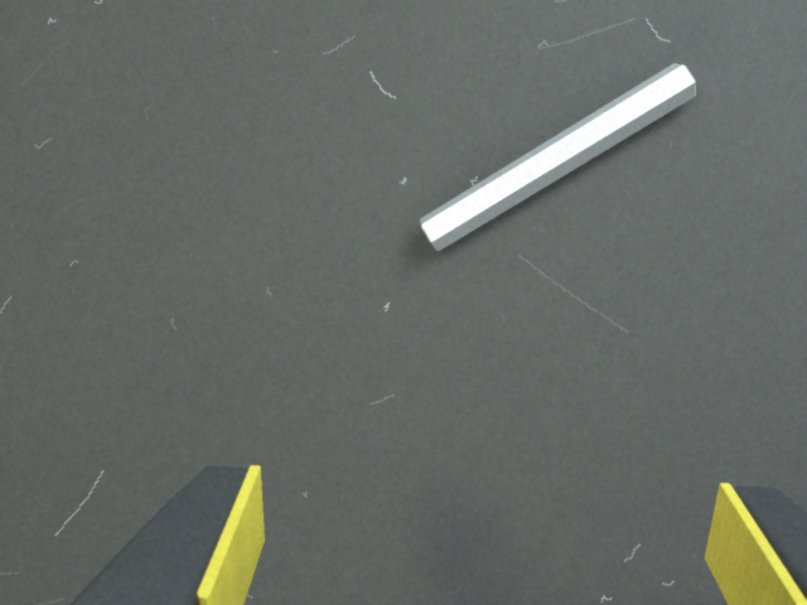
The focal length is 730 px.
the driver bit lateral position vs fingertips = Right by 0.020m
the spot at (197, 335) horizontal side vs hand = Left
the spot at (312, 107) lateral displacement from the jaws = Left by 0.038m
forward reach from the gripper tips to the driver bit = 0.073m
